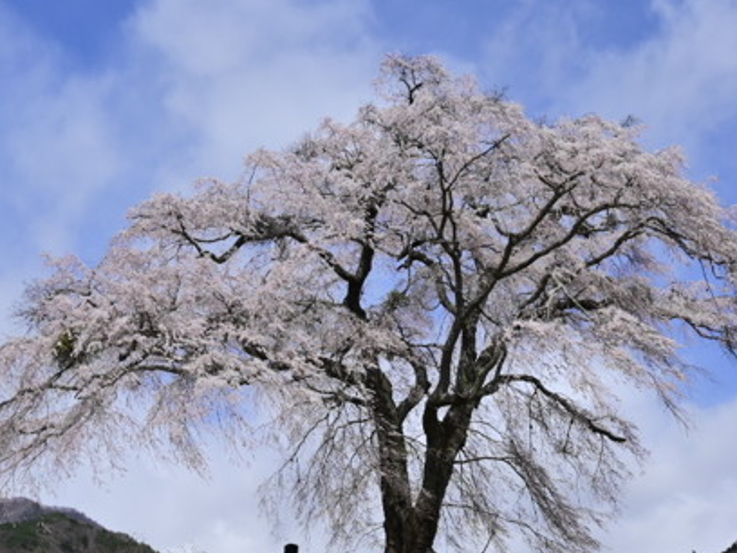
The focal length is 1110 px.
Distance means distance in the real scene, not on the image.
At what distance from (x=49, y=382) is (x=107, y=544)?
24.8ft

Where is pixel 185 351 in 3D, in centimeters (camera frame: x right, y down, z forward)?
(-338, 140, 2086)

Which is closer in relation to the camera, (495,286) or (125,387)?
(125,387)

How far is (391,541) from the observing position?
23.9 m

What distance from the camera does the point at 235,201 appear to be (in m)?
24.2

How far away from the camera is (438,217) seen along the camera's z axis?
943 inches

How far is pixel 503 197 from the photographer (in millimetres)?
24768

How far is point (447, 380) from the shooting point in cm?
2368

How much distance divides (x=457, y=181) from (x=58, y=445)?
31.8ft

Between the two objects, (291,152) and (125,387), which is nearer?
(125,387)

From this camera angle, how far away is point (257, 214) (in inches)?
957

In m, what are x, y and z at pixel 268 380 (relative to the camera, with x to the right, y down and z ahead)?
(-1.80, 1.89, 20.28)

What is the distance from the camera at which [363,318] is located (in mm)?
24168

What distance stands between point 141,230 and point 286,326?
4.47 meters

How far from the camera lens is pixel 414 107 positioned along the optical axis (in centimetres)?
2390

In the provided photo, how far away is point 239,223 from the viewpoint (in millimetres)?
24337

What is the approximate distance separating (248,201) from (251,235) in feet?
2.55

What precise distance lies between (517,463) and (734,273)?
666 cm

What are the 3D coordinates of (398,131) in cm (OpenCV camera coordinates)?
(66, -309, 2397)

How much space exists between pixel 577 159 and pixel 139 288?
9377 mm
